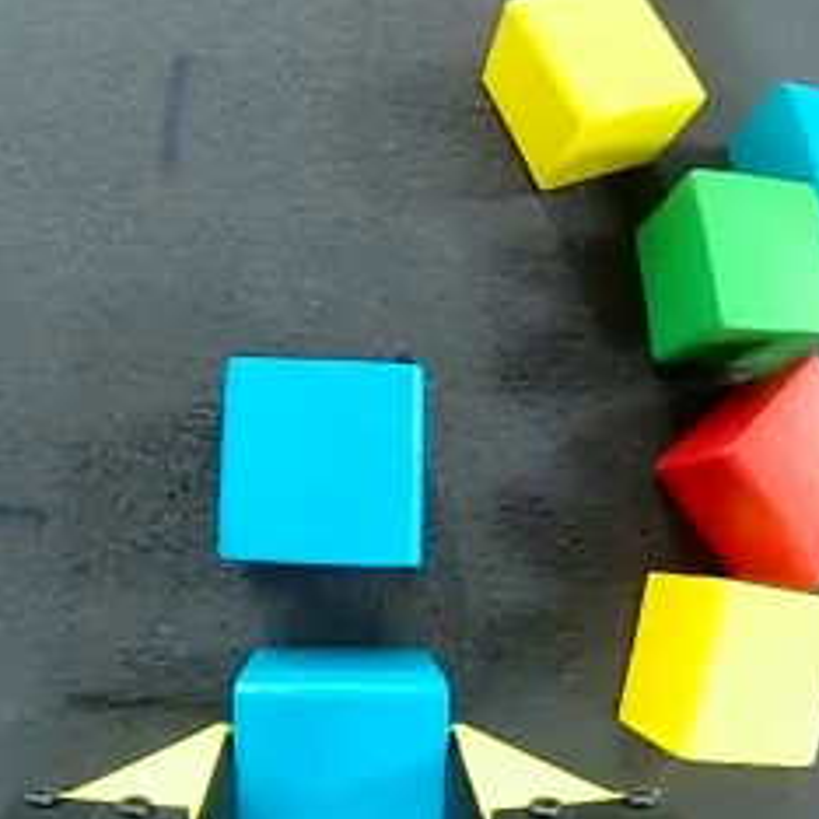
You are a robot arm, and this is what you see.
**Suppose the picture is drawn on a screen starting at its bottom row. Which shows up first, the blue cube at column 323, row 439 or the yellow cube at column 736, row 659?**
The yellow cube

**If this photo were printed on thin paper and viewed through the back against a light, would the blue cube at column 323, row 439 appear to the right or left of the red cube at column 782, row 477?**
Right

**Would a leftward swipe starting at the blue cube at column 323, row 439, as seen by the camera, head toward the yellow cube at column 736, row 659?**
No

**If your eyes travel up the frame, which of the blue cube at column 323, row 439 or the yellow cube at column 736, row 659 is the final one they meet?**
The blue cube

